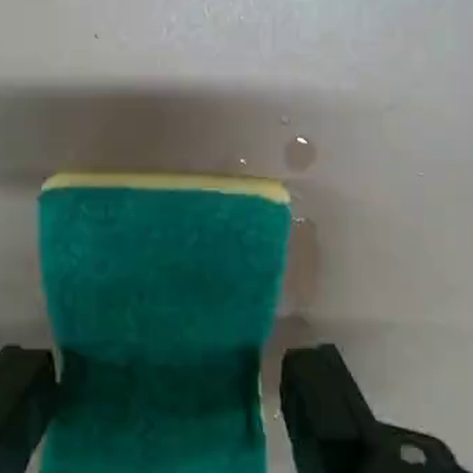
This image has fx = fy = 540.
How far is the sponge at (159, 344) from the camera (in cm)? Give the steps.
True size ≈ 5.7 cm
Edge pixels: (56, 344), (262, 345)
Size in the image = √((262 − 56)² + (345 − 344)²) = 206 px
Depth = focal length × true size ÷ size in the image = 540 × 5.7 ÷ 206 = 14.9 cm
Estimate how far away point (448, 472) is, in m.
0.09
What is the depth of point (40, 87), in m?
0.16
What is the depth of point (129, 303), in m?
0.14
